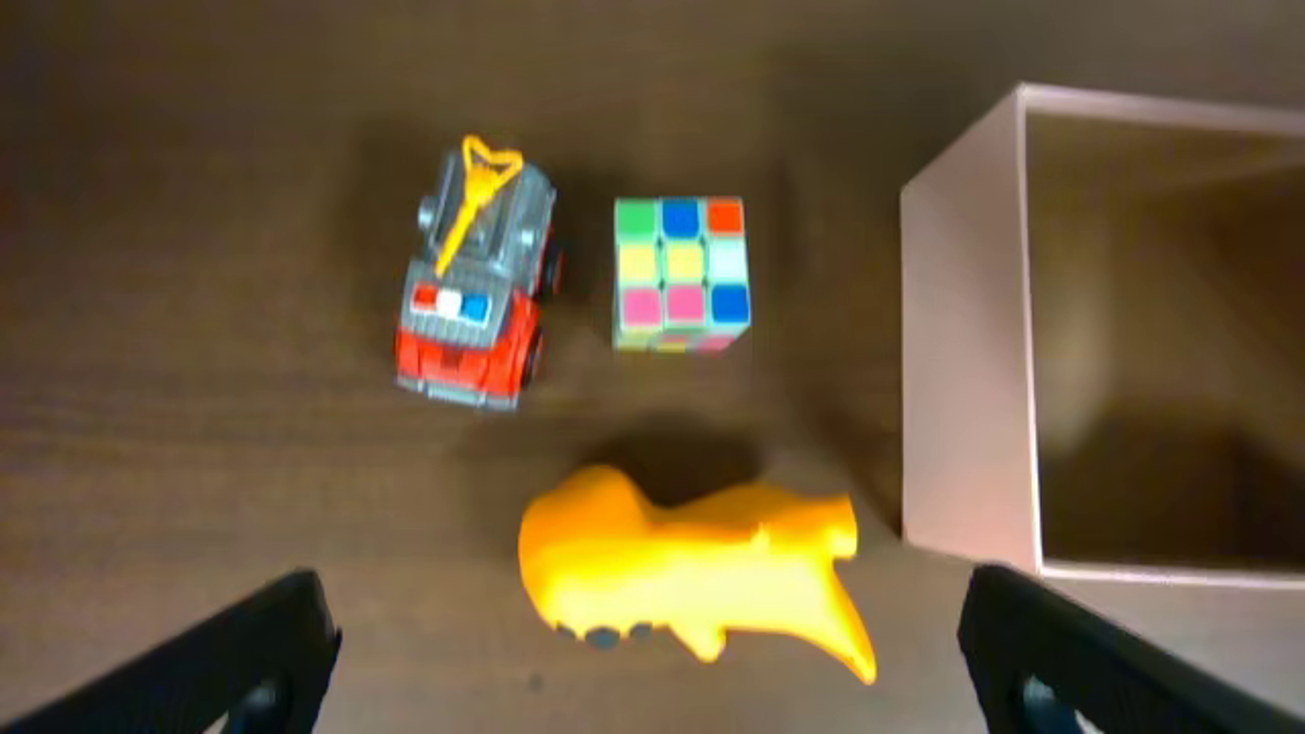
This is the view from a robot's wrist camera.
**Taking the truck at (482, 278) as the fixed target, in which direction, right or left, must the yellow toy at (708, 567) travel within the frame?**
left

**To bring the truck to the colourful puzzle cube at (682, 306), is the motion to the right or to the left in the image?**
right

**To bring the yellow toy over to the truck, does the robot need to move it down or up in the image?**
up

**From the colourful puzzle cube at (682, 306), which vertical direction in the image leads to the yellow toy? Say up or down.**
down

